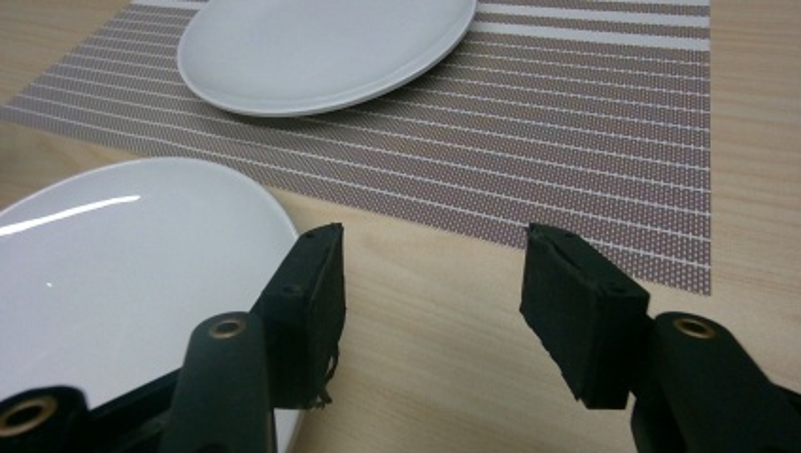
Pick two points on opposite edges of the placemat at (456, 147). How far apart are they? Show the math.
True size ≈ 32.4 cm
Edge pixels: (121, 147), (709, 147)
Size in the image = 709 - 121 = 588 px
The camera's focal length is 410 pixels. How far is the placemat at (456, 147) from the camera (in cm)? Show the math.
Distance = focal length × true size / size in the image = 410 × 32.4 / 588 = 22.6 cm
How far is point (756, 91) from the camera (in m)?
0.204
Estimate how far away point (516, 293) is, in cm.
16.5
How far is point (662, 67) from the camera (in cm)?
22.2
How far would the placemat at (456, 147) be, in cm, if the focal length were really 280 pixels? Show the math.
Distance = focal length × true size / size in the image = 280 × 32.4 / 588 = 15.4 cm
